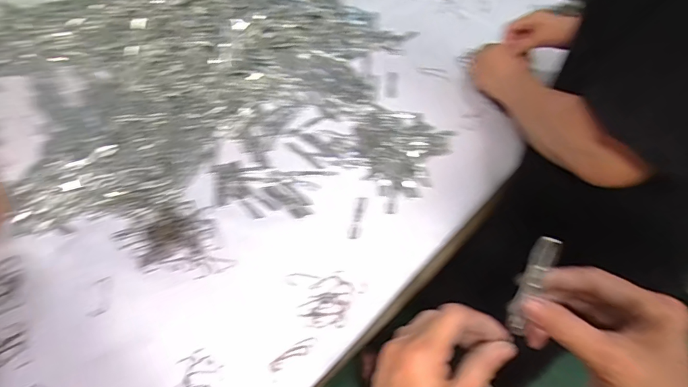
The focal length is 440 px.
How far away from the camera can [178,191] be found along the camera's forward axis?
0.559 m

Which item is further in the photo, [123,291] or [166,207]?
[166,207]

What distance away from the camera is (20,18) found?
0.740 metres

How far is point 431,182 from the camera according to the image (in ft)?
2.003

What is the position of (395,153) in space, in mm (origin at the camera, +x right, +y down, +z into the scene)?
(75, -57, 631)

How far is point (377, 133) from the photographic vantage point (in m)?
0.660

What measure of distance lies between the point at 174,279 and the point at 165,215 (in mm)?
87

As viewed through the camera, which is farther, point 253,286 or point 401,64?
point 401,64

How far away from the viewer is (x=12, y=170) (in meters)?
0.556

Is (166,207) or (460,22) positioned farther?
(460,22)

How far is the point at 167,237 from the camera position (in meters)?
0.523

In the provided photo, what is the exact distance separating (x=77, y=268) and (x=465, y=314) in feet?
1.417

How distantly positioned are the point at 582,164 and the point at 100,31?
73.1 cm

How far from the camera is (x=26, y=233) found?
0.510 meters

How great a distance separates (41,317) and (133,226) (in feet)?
0.425

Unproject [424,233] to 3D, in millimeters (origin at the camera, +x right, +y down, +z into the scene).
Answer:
(103, 51, 558)

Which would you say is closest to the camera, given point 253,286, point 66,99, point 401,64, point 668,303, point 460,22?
point 668,303

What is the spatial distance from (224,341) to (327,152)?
294 mm

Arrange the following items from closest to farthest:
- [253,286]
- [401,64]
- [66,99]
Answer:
[253,286] → [66,99] → [401,64]

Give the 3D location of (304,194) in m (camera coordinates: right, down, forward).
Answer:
(-0.053, 0.001, 0.581)

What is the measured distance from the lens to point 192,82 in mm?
673

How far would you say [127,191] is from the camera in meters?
0.554

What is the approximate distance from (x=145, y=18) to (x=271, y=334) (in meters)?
0.545
